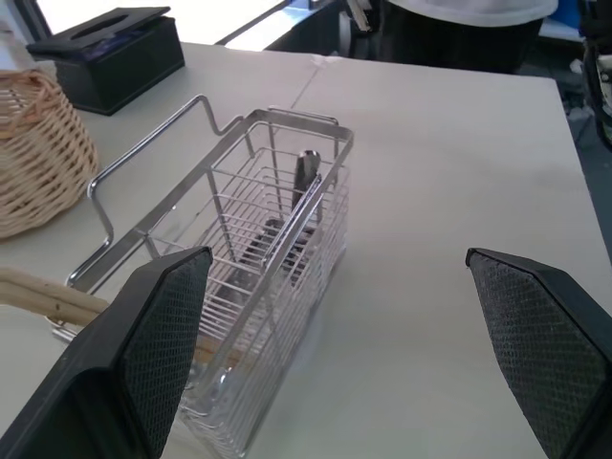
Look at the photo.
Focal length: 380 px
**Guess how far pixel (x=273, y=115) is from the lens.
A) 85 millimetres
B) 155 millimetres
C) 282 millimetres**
C

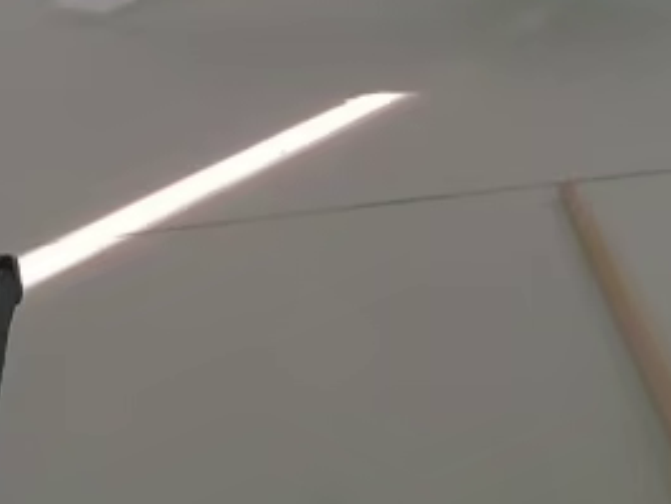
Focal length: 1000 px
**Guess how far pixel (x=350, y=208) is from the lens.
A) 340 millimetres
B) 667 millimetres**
A

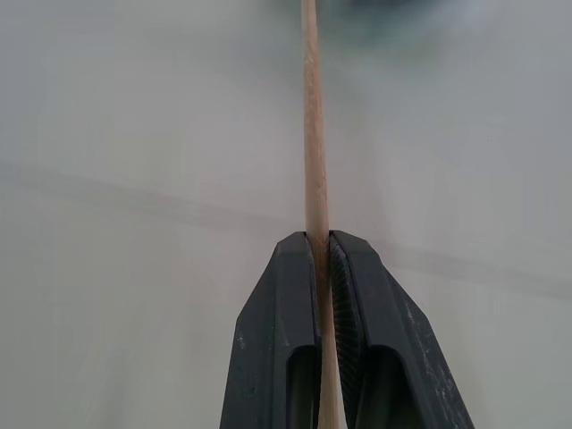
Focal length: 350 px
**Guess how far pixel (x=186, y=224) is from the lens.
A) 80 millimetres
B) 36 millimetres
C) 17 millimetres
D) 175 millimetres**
D

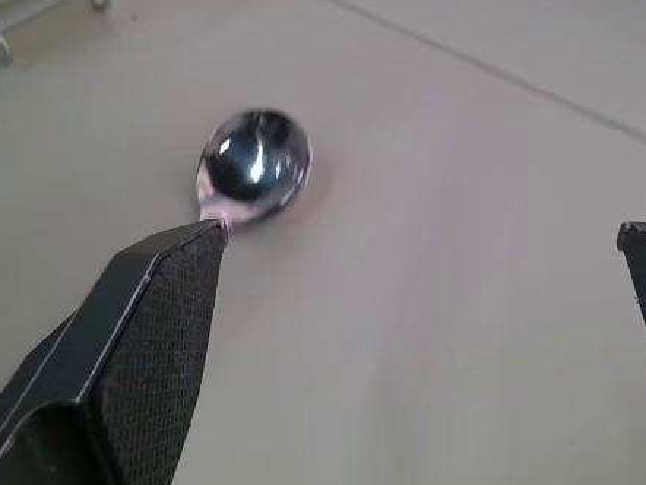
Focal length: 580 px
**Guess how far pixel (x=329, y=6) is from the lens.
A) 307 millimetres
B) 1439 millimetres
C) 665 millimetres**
A

